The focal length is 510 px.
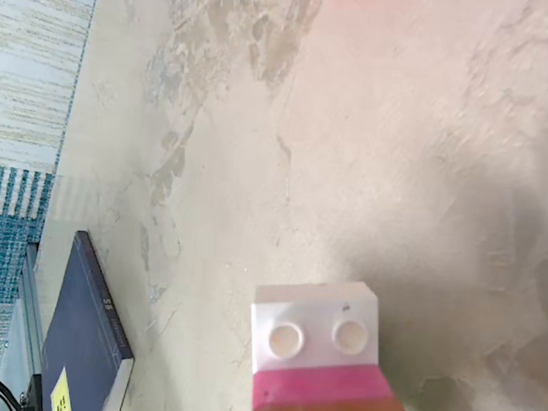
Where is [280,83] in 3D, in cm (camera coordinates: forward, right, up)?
(25.1, 0.5, 5.4)

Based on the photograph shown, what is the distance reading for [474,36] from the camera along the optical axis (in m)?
0.157

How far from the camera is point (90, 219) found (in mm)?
509

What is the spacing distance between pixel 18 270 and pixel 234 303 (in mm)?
632

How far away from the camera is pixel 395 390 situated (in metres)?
0.166

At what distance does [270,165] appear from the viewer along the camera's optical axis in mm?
249

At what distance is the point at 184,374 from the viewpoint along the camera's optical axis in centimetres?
30.2

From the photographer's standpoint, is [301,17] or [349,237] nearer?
[349,237]

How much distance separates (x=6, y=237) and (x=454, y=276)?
2.419 ft

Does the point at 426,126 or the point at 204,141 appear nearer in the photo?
the point at 426,126

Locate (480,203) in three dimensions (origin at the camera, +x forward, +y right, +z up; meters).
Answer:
(0.147, 0.062, 0.000)

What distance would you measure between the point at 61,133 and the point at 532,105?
676 millimetres

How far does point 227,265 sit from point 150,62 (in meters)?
0.205

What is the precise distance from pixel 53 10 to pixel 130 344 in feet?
1.403

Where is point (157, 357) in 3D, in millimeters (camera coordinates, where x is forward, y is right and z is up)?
(337, -72, -91)

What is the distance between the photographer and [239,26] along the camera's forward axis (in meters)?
0.294

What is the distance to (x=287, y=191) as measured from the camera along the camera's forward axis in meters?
0.234

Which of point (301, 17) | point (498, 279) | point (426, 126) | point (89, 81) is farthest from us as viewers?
point (89, 81)

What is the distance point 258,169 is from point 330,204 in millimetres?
62

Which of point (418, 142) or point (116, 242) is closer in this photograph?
point (418, 142)

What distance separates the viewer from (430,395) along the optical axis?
0.505 ft

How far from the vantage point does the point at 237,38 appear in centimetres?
29.4

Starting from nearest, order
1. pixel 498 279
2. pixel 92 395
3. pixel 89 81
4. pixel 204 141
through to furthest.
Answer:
pixel 498 279
pixel 204 141
pixel 92 395
pixel 89 81
